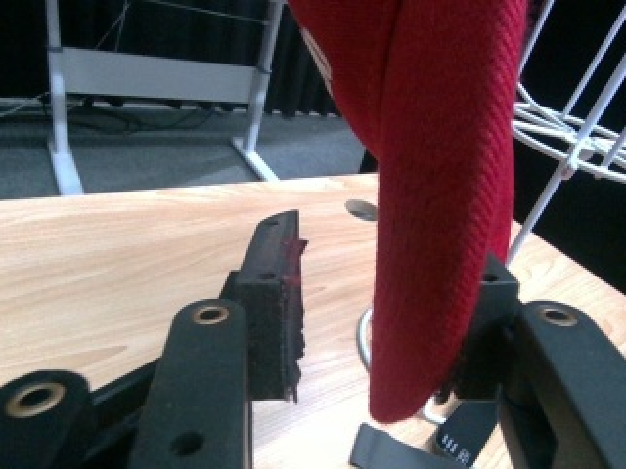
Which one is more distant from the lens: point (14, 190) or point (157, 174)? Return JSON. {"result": "point (157, 174)"}
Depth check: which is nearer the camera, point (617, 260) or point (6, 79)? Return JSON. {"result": "point (617, 260)"}
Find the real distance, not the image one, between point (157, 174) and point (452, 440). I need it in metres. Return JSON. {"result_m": 1.55}
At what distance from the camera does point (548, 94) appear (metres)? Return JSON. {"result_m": 1.21}
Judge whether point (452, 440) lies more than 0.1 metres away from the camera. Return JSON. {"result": true}
